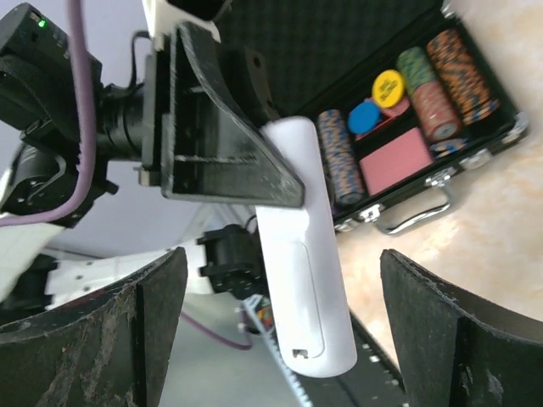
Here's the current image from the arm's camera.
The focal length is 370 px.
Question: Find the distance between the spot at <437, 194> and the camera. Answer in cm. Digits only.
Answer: 44.0

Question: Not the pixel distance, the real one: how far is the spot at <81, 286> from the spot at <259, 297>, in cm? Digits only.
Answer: 26.5

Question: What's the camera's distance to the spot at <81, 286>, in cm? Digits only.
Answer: 46.4

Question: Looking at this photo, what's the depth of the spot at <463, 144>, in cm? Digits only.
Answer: 40.2

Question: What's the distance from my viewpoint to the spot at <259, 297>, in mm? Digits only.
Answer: 610

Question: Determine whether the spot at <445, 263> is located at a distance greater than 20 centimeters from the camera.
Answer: yes

